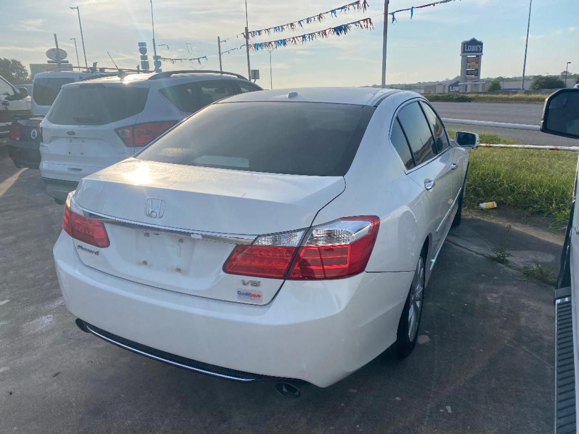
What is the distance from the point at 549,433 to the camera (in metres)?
2.45

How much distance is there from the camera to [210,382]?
2848 millimetres

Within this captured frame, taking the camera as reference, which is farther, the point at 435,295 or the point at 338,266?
the point at 435,295

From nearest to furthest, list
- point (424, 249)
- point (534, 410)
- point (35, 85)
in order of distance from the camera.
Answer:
point (534, 410), point (424, 249), point (35, 85)

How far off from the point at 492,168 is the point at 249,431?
6.11 m

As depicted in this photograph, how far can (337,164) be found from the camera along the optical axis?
2.55 m

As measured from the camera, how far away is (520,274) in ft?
14.5

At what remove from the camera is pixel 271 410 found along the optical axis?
8.61 feet

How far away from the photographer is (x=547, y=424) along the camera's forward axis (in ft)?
8.23

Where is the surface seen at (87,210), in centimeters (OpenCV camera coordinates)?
(-103, -3, 247)

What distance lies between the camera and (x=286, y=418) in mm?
2562

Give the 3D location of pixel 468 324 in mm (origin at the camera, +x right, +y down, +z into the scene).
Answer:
(1304, 782, 3527)

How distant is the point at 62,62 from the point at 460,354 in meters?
30.4

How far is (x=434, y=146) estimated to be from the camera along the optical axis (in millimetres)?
3941

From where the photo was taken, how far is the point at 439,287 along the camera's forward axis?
163 inches

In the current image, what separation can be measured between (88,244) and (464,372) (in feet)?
7.54

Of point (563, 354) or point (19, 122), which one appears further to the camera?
point (19, 122)

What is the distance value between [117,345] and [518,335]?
8.69 feet

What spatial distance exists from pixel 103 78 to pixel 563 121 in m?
5.48

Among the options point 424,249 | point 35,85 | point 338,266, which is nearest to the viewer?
point 338,266

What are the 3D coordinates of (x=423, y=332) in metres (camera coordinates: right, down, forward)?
(0.95, 0.82, 3.41)

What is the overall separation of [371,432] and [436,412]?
400mm

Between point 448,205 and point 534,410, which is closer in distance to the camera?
point 534,410
